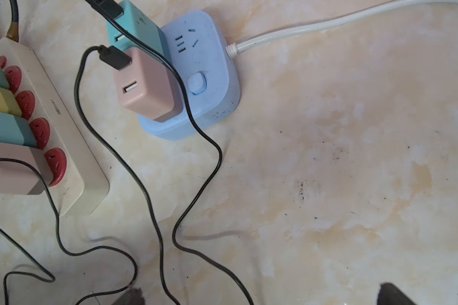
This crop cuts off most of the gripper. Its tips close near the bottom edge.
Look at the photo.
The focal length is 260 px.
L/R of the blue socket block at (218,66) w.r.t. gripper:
Left
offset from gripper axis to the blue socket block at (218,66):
4 cm left and 5 cm up
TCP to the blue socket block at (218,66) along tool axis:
17 cm
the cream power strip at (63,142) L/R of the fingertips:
Left
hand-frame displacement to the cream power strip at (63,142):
21 cm left, 2 cm down and 18 cm forward
